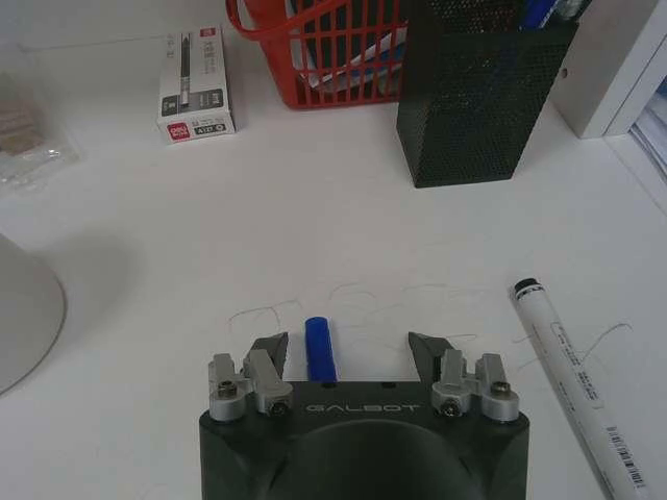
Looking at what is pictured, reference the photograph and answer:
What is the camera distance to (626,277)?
0.794 feet

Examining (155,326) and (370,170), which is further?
(370,170)

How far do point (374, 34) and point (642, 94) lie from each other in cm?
19.5

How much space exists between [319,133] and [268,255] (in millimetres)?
118

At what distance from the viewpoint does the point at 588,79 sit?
0.981ft

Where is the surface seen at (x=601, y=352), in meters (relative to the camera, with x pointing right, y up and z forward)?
(0.147, -0.053, 0.217)

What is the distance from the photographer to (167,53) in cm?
35.4

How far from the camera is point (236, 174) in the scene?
29.8cm

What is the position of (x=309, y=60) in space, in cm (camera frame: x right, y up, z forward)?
(-1.5, 14.4, 30.4)

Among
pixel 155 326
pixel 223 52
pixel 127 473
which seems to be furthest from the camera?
pixel 223 52

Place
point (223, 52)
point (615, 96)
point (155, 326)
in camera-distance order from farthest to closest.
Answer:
point (223, 52) → point (615, 96) → point (155, 326)

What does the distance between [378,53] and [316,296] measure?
0.184 m

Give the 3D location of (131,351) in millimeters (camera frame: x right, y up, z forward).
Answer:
(-110, -55, 227)

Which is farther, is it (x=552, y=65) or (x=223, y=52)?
(x=223, y=52)

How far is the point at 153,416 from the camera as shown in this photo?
0.681 ft

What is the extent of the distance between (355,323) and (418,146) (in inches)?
4.92

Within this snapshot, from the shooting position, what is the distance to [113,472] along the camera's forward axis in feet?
0.638

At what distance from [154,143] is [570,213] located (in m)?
0.309

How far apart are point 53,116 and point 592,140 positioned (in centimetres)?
43.5

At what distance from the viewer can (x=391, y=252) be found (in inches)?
10.10

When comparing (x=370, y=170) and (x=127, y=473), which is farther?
(x=370, y=170)

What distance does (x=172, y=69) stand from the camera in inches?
13.41

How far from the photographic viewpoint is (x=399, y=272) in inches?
9.78
